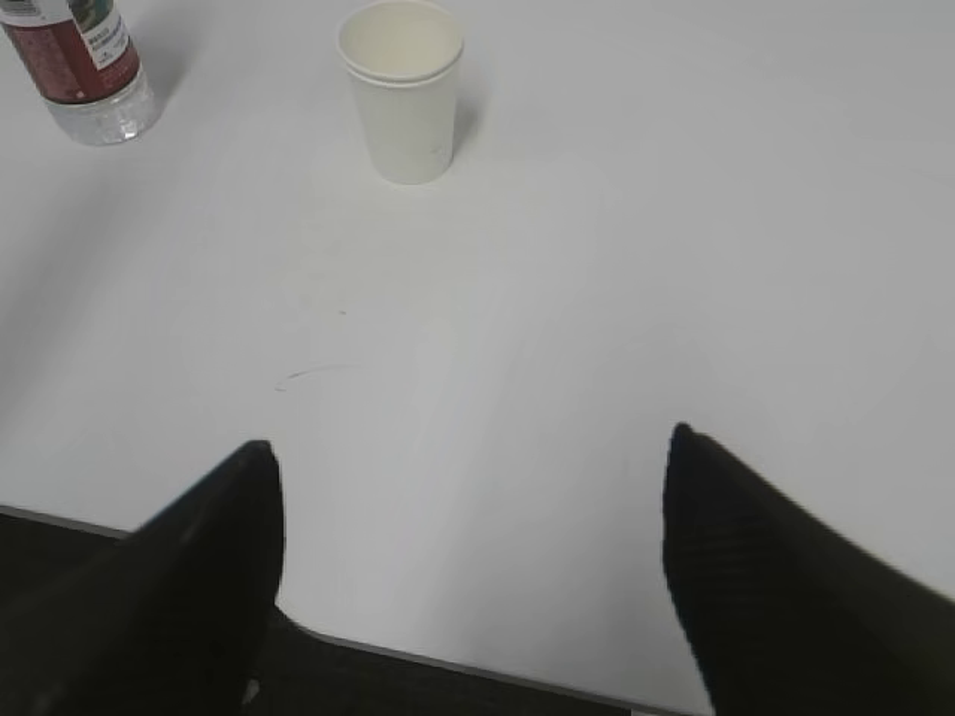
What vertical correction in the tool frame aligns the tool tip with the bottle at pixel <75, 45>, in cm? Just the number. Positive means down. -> -4.7
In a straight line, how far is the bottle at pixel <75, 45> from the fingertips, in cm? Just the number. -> 43.2
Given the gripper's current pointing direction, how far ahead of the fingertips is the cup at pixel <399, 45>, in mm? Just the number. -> 370
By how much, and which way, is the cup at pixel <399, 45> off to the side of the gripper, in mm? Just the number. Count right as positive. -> -37
